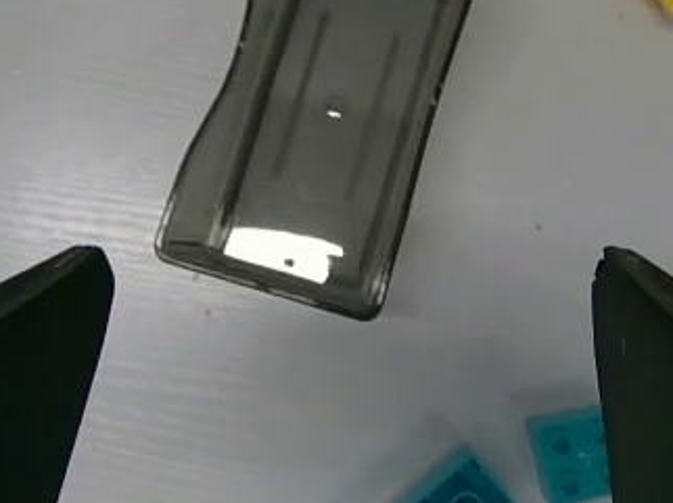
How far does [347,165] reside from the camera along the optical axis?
0.341 meters

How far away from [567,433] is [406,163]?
123 mm

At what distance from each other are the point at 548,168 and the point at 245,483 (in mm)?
179

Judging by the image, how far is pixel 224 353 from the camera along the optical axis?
0.342m

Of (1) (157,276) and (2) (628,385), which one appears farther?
(1) (157,276)

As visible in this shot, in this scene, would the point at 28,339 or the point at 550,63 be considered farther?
the point at 550,63

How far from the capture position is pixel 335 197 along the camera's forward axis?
341 millimetres

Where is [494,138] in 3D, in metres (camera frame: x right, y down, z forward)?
(0.066, -0.048, 0.342)

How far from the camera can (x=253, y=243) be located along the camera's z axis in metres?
0.342

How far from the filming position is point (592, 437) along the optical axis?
321 millimetres

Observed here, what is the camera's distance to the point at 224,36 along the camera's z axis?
1.133ft

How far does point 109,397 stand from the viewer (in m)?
0.342

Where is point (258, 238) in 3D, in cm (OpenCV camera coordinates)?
(-3.2, -0.6, 34.1)

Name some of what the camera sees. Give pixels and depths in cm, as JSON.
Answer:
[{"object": "small teal brick", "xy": [569, 456], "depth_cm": 32.1}]

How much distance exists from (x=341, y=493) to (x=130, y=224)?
14.0cm

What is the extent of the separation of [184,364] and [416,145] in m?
0.131

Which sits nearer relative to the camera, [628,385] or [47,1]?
[628,385]

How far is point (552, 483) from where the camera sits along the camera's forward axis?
0.321 meters
